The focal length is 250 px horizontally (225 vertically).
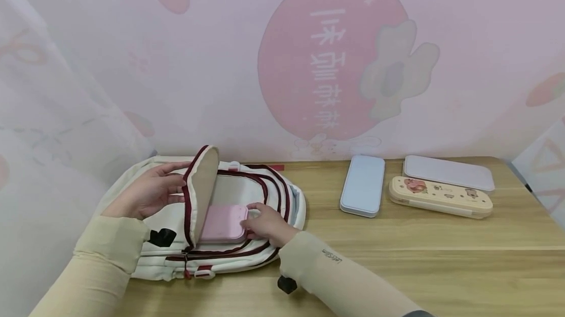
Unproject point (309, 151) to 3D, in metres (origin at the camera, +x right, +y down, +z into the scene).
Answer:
(0.076, -0.022, 0.688)

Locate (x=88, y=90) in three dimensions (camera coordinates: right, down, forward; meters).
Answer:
(-0.423, -0.166, 0.556)

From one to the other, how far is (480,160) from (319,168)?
454mm

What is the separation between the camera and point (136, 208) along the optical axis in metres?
0.381

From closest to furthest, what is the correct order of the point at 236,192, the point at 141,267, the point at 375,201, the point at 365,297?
the point at 365,297 → the point at 141,267 → the point at 375,201 → the point at 236,192

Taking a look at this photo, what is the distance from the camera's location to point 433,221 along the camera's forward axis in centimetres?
54.0

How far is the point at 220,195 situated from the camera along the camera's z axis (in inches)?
24.48

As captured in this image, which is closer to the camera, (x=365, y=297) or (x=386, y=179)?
(x=365, y=297)

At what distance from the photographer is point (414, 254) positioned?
488 millimetres

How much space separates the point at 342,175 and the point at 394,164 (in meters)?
0.155

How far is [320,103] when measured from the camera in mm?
539

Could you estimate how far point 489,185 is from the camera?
571mm

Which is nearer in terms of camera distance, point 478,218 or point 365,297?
point 365,297

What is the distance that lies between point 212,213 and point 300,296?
26.3 cm

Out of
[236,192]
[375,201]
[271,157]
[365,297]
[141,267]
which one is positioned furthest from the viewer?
[271,157]

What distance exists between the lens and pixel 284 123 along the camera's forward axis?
59.5 centimetres

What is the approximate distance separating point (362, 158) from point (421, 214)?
208mm

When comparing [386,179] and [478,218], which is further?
[386,179]

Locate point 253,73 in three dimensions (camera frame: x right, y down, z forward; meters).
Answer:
(-0.056, -0.187, 0.489)

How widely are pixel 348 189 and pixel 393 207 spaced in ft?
0.381

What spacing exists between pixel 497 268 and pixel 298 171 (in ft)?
1.597

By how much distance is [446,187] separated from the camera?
56.8 centimetres

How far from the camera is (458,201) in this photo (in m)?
0.534
